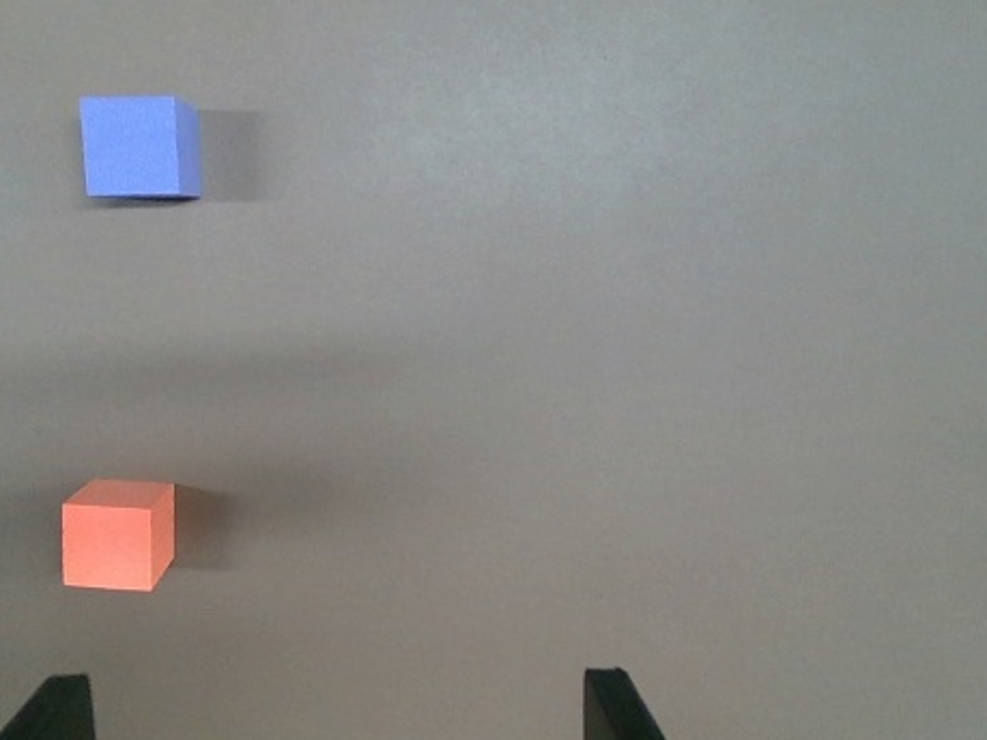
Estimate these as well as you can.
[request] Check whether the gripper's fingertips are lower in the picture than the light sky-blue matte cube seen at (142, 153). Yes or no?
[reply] Yes.
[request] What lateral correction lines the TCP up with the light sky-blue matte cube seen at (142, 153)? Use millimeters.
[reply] Close to 144 millimetres left.
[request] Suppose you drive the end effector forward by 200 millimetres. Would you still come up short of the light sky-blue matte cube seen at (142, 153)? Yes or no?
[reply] Yes.
